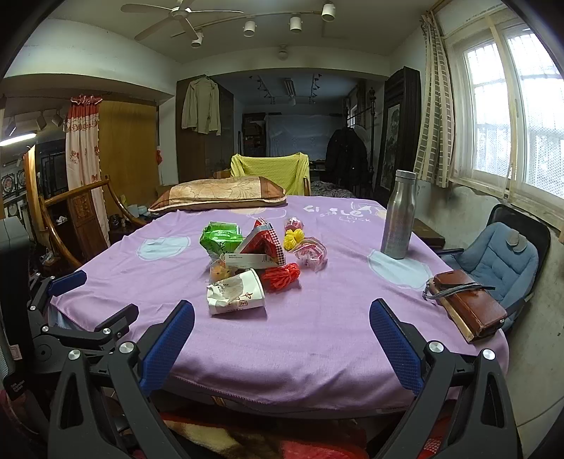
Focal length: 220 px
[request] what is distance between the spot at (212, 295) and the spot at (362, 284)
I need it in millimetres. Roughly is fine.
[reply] 264 millimeters.
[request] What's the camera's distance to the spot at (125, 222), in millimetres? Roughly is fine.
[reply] 1733 millimeters.
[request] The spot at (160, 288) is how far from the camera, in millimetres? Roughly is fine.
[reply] 355 millimeters.
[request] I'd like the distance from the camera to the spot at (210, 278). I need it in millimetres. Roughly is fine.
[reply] 381 millimeters.
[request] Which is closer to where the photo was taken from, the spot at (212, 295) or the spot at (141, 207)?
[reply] The spot at (212, 295).
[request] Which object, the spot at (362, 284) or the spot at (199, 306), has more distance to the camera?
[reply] The spot at (362, 284).
